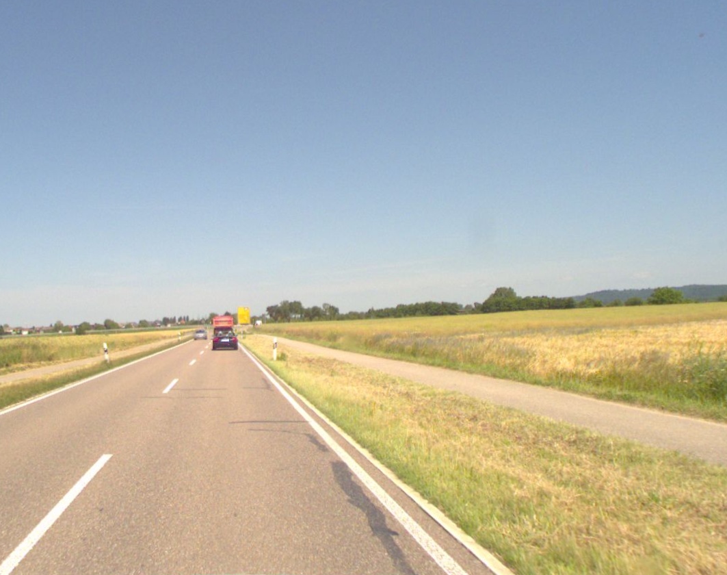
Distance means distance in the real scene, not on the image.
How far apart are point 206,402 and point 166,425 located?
3.23 metres

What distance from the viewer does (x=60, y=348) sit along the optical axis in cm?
3982

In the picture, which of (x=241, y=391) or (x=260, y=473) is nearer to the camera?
(x=260, y=473)

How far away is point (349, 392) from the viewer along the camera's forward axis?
1463cm

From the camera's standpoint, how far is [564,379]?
746 inches

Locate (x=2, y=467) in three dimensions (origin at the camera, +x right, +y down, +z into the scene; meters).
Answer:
(-3.98, 1.96, 6.58)

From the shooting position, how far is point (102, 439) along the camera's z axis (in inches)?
338

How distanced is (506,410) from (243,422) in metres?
4.73

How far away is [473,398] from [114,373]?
13423 mm

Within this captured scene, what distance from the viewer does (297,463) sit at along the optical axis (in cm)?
728

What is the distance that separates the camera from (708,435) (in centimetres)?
1049

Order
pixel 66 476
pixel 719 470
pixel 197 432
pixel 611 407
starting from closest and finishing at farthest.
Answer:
pixel 66 476 → pixel 719 470 → pixel 197 432 → pixel 611 407

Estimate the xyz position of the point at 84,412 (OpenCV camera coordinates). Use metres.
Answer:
(-5.15, 2.27, 11.36)

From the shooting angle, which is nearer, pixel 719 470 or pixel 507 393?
pixel 719 470

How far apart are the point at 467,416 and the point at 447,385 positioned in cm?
614

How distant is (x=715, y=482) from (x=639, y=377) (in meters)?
9.71

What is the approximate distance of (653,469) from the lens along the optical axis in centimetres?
766

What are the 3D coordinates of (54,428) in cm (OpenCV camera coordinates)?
(-477, 214, 939)

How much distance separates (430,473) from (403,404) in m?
6.27

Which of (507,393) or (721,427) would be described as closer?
(721,427)

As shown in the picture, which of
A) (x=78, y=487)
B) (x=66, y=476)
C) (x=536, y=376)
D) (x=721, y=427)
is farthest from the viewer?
(x=536, y=376)

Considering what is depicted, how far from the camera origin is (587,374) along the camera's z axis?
59.7 ft

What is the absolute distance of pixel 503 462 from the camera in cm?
768
